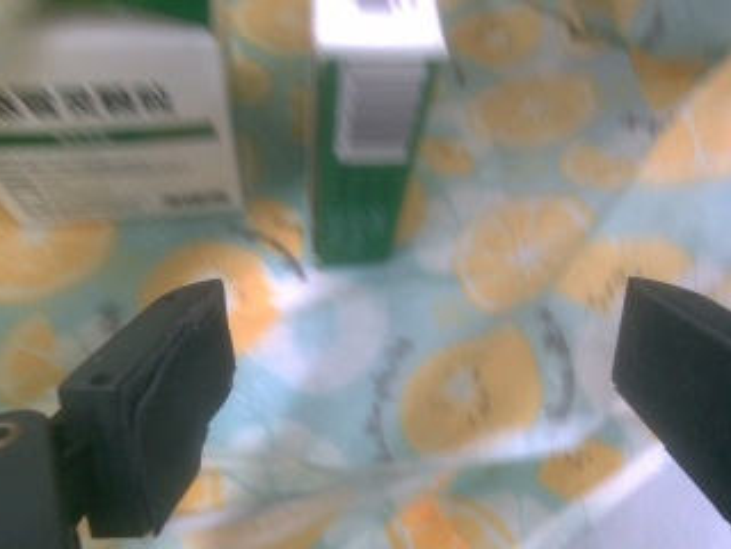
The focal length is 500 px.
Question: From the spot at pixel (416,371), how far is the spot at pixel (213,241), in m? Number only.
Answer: 0.09

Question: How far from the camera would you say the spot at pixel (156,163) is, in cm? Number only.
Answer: 16

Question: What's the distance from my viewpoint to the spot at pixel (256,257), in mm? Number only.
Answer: 179

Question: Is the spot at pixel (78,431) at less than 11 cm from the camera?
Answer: yes

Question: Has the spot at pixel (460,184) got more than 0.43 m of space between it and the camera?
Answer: no

